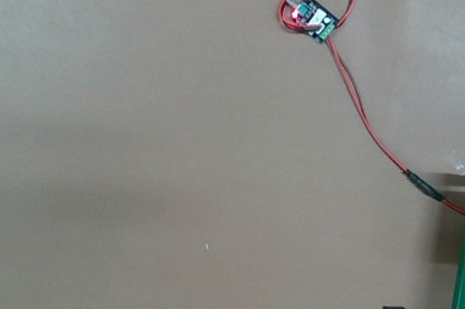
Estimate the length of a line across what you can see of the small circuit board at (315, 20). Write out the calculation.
Physical size ≈ 4.8 cm
Edges: (298, 6), (330, 32)
Size in the image = sqrt((330 - 298)^2 + (32 - 6)^2) = 41 px
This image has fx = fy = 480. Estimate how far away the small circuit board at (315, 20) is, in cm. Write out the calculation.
Depth = focal length * physical size / size in the image = 480 * 4.8 / 41 = 56.2 cm
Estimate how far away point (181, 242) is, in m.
0.595
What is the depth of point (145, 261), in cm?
59.7
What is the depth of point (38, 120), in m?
0.569
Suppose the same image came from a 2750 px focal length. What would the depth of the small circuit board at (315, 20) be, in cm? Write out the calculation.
Depth = focal length * physical size / size in the image = 2750 * 4.8 / 41 = 322.0 cm
